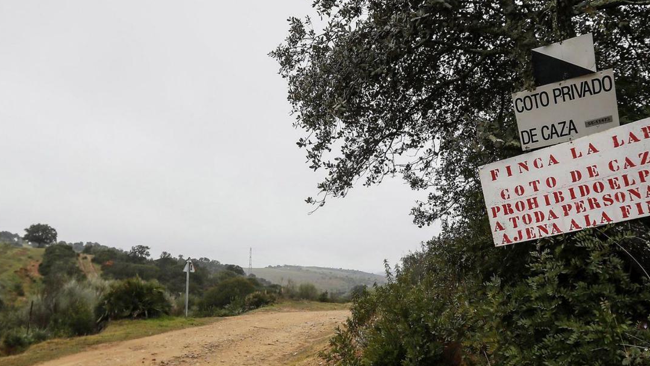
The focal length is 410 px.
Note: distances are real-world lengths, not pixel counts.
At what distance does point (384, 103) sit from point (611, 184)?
9.94 feet

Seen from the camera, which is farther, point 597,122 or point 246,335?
point 246,335

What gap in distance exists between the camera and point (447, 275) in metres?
4.61

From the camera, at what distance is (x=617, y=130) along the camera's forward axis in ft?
10.7

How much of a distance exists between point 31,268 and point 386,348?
149 feet

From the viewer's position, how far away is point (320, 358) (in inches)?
271

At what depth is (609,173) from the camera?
3234 millimetres

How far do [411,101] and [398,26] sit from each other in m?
1.50

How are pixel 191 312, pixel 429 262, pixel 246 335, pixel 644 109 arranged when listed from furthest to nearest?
pixel 191 312
pixel 246 335
pixel 429 262
pixel 644 109

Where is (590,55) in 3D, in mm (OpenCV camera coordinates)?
(2315, -1110, 3589)

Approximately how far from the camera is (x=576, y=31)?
479cm

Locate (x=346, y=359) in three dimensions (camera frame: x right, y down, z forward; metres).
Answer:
(0.23, 1.96, 4.60)

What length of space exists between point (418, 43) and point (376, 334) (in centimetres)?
326

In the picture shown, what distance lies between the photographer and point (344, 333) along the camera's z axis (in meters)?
5.30

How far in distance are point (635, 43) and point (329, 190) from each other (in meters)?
4.27

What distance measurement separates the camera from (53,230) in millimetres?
62975

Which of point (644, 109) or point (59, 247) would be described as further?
point (59, 247)

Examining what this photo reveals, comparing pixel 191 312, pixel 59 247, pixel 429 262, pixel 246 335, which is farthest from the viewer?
pixel 59 247

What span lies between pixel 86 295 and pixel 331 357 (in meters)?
15.3

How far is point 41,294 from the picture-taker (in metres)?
18.5

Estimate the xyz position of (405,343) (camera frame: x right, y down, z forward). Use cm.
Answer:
(75, 149, 387)

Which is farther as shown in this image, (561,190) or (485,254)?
(485,254)

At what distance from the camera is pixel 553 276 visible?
295cm
